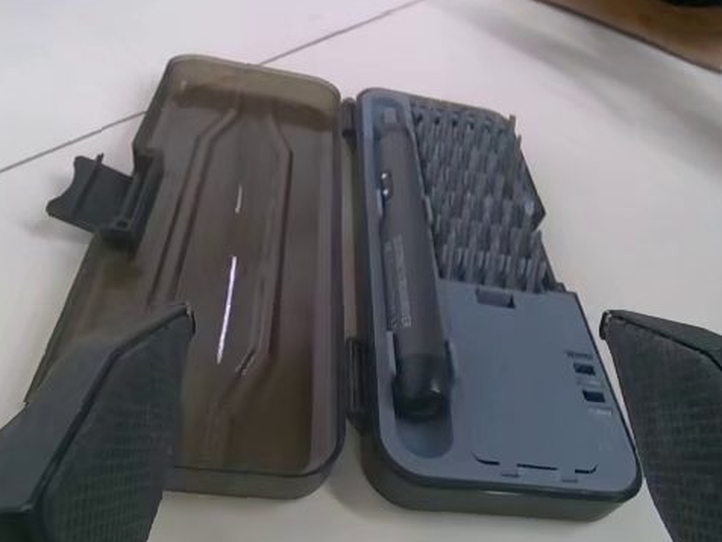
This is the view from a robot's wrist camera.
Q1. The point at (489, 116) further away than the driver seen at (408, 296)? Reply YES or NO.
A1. YES

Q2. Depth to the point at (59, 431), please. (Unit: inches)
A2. 2.4

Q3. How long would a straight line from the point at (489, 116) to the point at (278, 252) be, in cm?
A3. 13.9

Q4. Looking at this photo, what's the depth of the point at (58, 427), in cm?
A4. 6.2

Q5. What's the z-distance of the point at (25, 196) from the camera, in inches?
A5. 8.5

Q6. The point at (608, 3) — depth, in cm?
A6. 49.3

